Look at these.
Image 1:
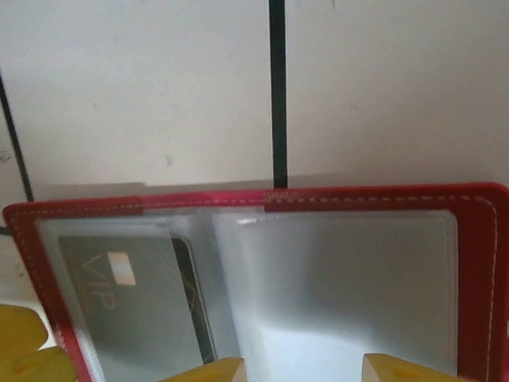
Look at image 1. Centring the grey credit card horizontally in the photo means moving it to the right.
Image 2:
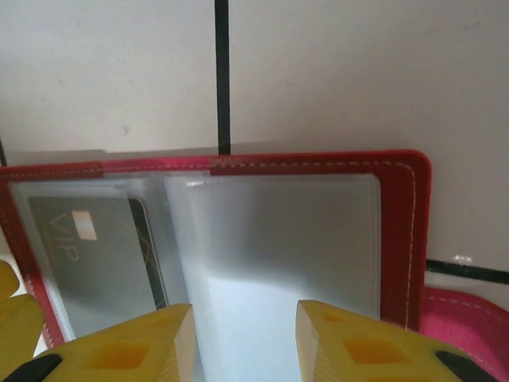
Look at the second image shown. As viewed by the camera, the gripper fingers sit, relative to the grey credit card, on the right.
